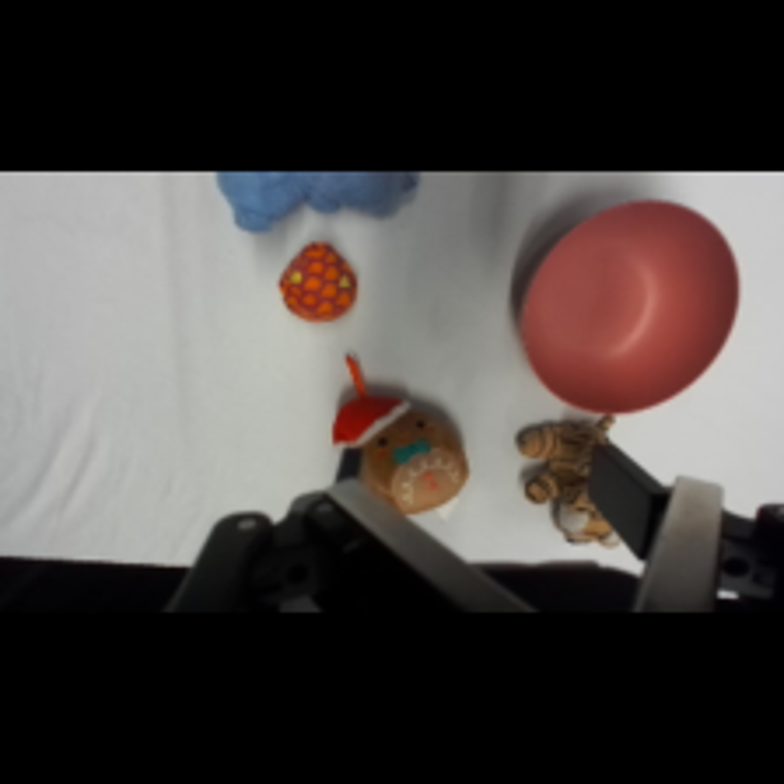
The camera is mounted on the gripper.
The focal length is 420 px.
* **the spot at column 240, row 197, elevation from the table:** 71 mm
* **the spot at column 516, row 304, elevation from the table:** 0 mm
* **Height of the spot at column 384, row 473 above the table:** 75 mm
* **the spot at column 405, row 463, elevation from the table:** 77 mm
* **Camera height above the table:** 412 mm
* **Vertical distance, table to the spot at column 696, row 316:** 42 mm
